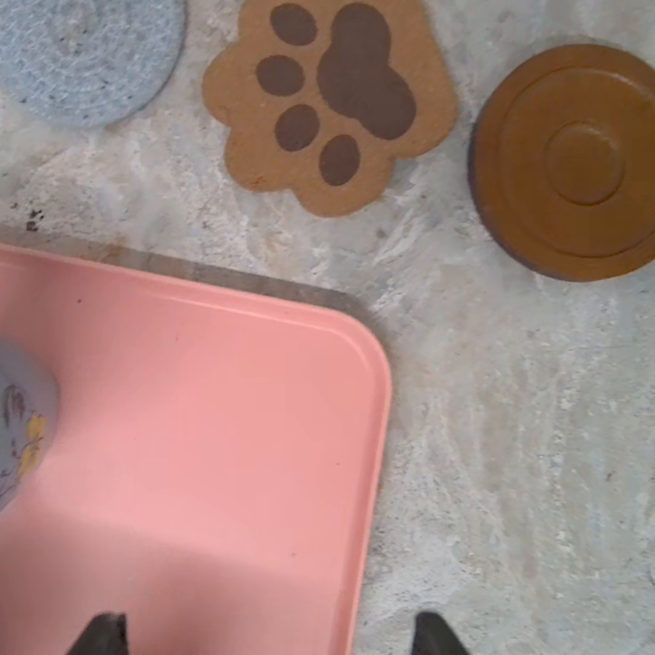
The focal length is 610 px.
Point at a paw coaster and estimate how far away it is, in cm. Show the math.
Position in the image: (332, 80)
Edge pixels: (228, 126), (439, 51)
Apparent size = √((439 - 228)² + (126 - 51)²) = 224 px
Real size ≈ 11.4 cm
Depth = focal length × real size / apparent size = 610 × 11.4 / 224 = 31.0 cm
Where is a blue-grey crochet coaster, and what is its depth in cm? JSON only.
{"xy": [88, 18], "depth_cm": 31.6}
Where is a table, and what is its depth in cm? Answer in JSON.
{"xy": [639, 516], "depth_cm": 29.9}
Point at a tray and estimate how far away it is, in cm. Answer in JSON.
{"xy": [215, 376], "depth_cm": 30.5}
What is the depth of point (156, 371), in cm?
30.6
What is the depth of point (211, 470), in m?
0.303
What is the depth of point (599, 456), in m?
0.302
